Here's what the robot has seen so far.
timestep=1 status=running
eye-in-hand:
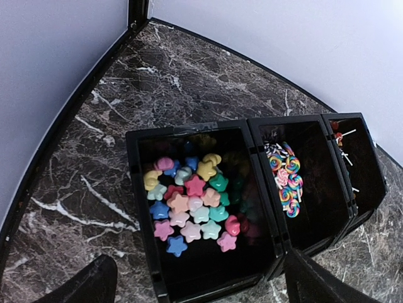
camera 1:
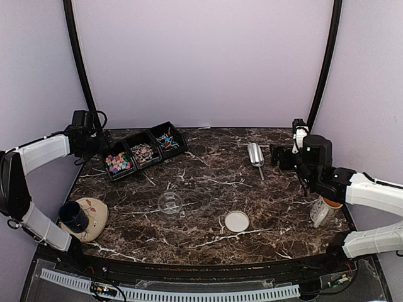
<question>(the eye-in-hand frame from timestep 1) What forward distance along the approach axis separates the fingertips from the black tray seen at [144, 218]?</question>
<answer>65 millimetres.</answer>
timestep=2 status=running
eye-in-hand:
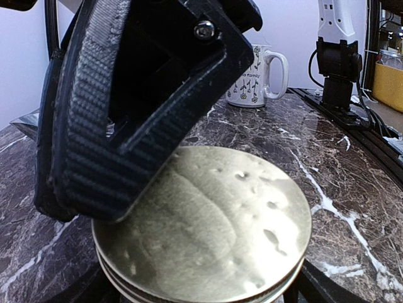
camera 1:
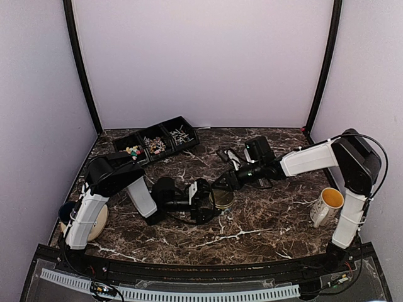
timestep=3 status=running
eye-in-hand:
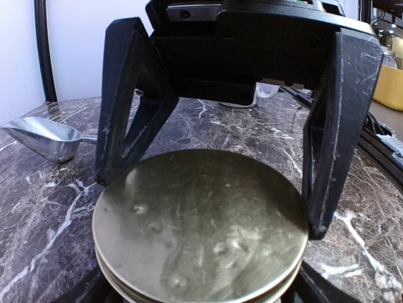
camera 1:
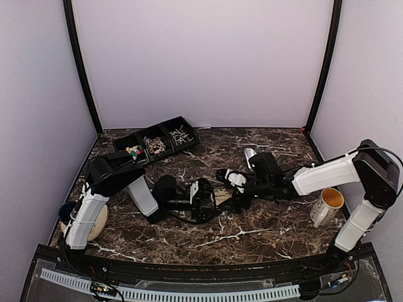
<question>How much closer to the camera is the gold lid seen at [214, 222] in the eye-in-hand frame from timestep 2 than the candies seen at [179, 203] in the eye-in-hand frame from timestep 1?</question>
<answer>158 millimetres.</answer>
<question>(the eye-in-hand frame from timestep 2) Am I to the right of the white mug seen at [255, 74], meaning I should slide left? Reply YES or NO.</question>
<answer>NO.</answer>
